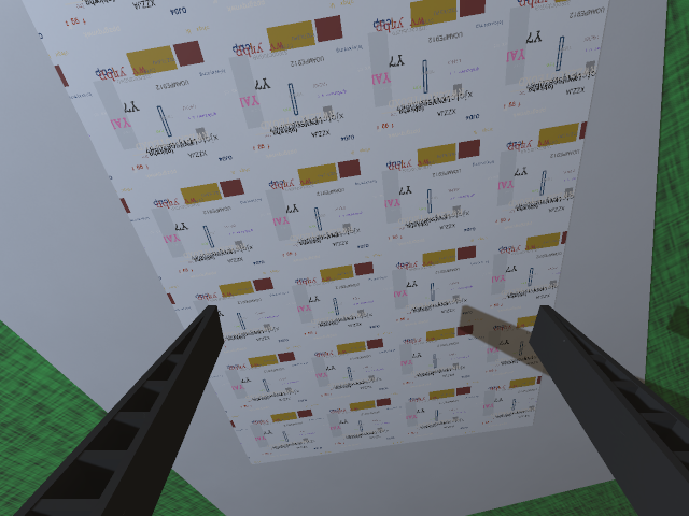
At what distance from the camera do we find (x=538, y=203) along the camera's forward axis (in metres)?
0.177

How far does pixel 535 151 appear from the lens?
0.537ft

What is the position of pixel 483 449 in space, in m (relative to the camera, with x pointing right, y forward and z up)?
(0.107, 0.279, -0.147)

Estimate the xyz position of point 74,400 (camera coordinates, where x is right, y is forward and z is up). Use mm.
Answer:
(-171, 231, -90)

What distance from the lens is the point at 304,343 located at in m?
0.215

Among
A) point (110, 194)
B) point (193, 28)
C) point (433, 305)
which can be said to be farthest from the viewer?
point (433, 305)

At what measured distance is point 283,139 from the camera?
15.5 cm

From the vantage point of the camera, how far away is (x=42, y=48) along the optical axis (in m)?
0.135

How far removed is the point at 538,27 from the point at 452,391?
20.6 centimetres

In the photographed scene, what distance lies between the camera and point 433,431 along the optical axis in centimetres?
26.4

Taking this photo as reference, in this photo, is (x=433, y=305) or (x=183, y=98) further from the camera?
(x=433, y=305)

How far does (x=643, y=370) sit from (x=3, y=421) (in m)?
0.423

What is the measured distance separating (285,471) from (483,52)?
11.74 inches

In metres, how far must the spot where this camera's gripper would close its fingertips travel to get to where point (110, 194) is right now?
0.136

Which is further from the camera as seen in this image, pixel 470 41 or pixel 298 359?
pixel 298 359

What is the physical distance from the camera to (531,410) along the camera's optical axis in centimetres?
25.7

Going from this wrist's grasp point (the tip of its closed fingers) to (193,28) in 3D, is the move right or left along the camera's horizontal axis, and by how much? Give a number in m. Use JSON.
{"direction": "left", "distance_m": 0.066}

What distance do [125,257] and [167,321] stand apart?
1.69 inches

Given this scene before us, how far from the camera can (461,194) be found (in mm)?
172

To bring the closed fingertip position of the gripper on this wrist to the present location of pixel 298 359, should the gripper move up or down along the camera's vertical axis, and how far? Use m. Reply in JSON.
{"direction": "down", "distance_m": 0.041}

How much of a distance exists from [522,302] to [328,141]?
142 millimetres

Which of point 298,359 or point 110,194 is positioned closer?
point 110,194

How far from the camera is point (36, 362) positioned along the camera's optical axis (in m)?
0.213

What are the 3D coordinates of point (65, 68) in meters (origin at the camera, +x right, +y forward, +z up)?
(-0.106, 0.138, 0.072)

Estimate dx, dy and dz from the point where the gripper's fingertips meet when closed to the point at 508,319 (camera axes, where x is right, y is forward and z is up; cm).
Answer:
(8.6, 10.1, -1.6)

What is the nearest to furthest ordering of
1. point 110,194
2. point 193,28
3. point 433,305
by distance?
point 193,28 < point 110,194 < point 433,305

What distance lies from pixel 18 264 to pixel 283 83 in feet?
0.520
